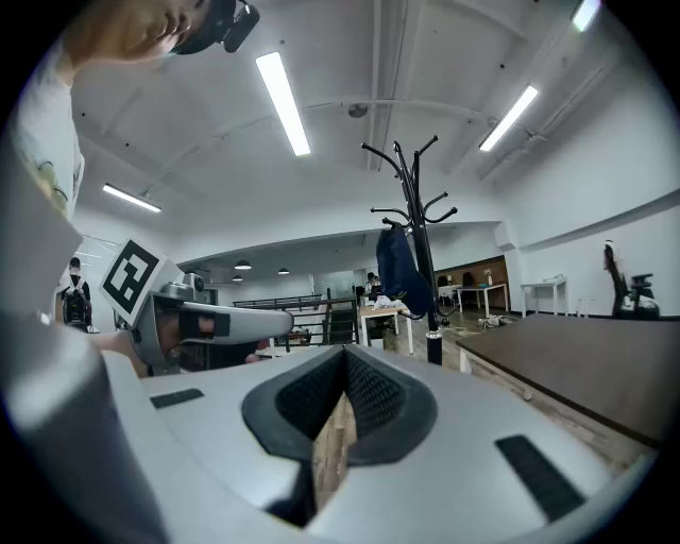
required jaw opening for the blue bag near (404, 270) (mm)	114
